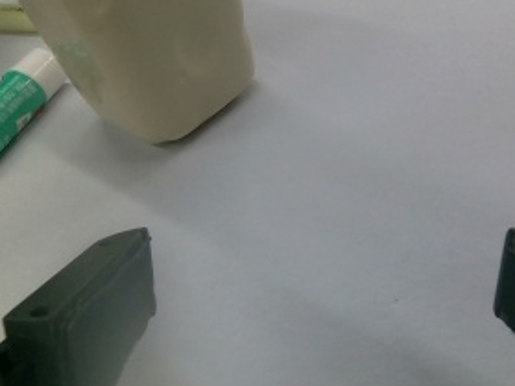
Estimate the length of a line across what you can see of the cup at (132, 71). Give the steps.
Physical size: about 9.4 cm
Endpoints: (65, 71), (253, 71)
Size in pixels = 253 - 65 = 188 px
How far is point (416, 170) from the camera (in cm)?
17.8
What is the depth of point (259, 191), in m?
0.183
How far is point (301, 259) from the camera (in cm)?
15.8
